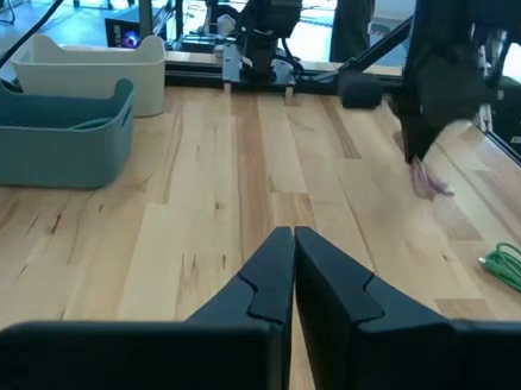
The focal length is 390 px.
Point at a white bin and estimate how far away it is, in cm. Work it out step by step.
Pixel: (60, 70)
Endpoints: (17, 74), (163, 76)
Apparent size = √((163 - 17)² + (76 - 74)²) = 146 px
Physical size ≈ 18.1 cm
Distance from the camera = focal length × physical size / apparent size = 390 × 18.1 / 146 = 48.3 cm
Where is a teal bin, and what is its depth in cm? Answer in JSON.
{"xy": [10, 138], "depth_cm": 36.0}
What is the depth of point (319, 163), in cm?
50.6
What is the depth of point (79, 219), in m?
0.381
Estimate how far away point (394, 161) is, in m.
0.529
